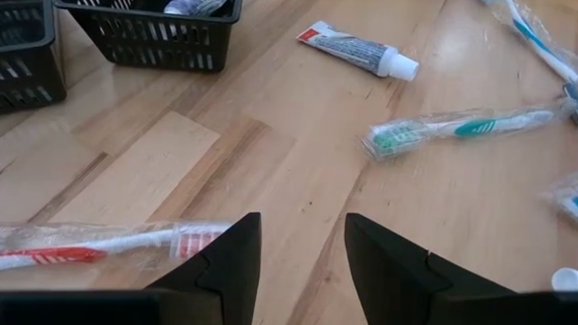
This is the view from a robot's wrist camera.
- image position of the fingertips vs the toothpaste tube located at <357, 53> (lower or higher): lower
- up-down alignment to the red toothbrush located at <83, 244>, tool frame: 3.0 centimeters down
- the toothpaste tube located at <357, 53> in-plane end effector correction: 5.5 centimeters to the right; 5.9 centimeters up
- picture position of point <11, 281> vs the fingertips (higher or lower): lower
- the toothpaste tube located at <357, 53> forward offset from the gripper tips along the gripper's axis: 18.0 centimeters
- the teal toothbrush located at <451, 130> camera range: 22.9 centimeters
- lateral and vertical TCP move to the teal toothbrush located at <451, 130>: 11.5 centimeters to the right; 0.6 centimeters up
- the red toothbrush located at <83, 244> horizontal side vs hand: left
